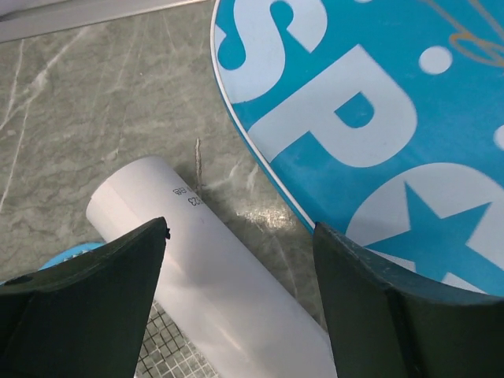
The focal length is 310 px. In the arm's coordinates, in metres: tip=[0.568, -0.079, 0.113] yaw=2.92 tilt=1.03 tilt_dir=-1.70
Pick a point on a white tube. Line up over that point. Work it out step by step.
White tube: pixel (253, 331)
Spot straight below the gripper: (260, 230)
Gap right in the image ~ 0.003 m
Gap up in the image ~ -0.056 m
Image right, in the arm's axes = (cos(yaw), sin(yaw)) = (cos(2.92), sin(2.92)) = (-0.976, 0.220)
Image up, in the arm's axes = (-sin(yaw), cos(yaw)) = (-0.220, -0.976)
Move = gap right * image right + gap up * image up = 0.003 * (-0.976, 0.220) + (-0.056) * (-0.220, -0.976) = (0.009, 0.055) m
Goal = tip + move = (0.568, -0.079) + (0.009, 0.055) = (0.577, -0.024) m
Length of the move = sqrt(0.009**2 + 0.055**2) = 0.056 m
Lined up before moving (within 0.02 m)? 0.056 >= 0.02, so no
